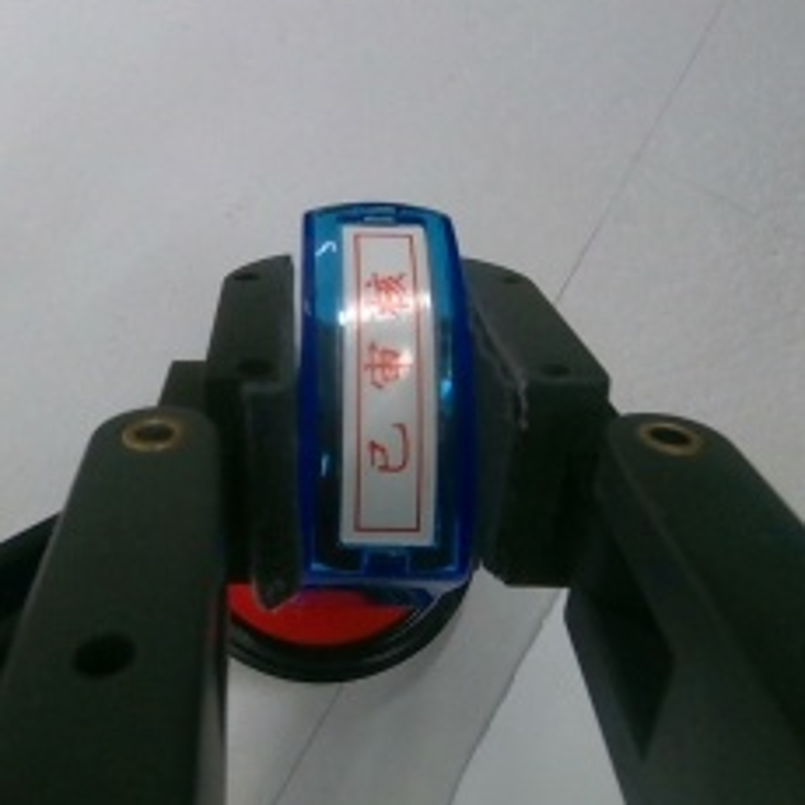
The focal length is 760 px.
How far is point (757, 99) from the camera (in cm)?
23.7
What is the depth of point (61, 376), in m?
0.18
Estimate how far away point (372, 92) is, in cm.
22.8
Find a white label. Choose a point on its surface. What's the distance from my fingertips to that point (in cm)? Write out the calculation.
Where the fingertips would meet: at (351, 362), depth: about 10.8 cm
White label: at (386, 498), depth: about 9.7 cm
Forward = object depth - fingertip depth = 9.7 - 10.8 = -1.1 cm
Right of the fingertips: about 0.4 cm
Down from the fingertips: about 1.8 cm
Straight-line distance = sqrt(forward^2 + right^2 + down^2) = sqrt((-1.1)^2 + 0.4^2 + 1.8^2) = 2.1 cm
